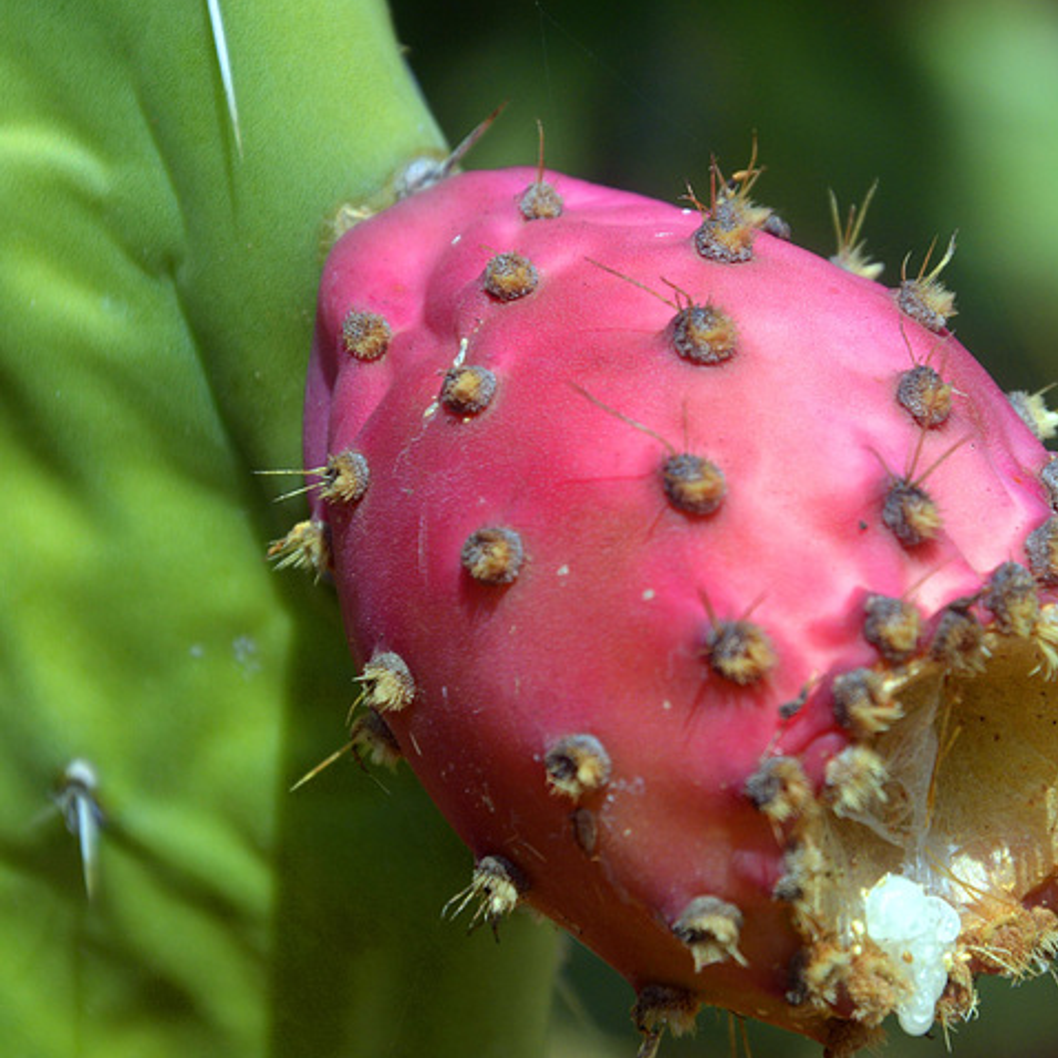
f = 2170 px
Operator: Looking at this photo, what's the depth of the pink cactus fruit at x=722, y=600? No need to be exact. Tell me briefly.
Robot: The camera is 13 cm from the pink cactus fruit at x=722, y=600.
Operator: Okay, the spot at pixel x=445, y=472 versus the spot at pixel x=244, y=421: which one's closer to the camera? Tell me briefly.
Robot: The spot at pixel x=445, y=472, it seems.
Operator: What is the depth value of the spot at pixel x=671, y=831? No need to be exact. Tell me briefly.
Robot: Somewhere near 13 cm.
Operator: What's the depth to the spot at pixel x=614, y=326? No need to be exact. Tell me briefly.
Robot: Roughly 14 cm from the viewpoint.
Operator: I need the actual distance from the spot at pixel x=445, y=472 to the pink cactus fruit at x=722, y=600, not the on-screen one. No need to be exact. Tell me briefly.
Robot: 2 cm
Operator: How far do you reckon the spot at pixel x=244, y=421 is from the spot at pixel x=671, y=831? No need to be exact. Tell me briefly.
Robot: Just about 7 cm.
